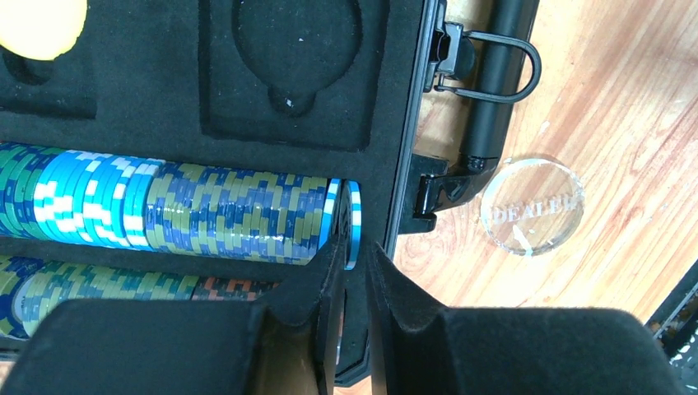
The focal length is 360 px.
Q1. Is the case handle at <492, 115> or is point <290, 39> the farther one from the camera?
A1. The case handle at <492, 115>, by depth.

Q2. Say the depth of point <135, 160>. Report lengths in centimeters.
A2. Its depth is about 14 cm.

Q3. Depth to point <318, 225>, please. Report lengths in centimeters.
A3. Maybe 14 cm.

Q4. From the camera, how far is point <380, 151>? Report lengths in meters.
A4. 0.14 m or so.

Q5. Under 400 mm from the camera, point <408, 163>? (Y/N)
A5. Y

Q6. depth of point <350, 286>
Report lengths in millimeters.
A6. Approximately 163 mm.

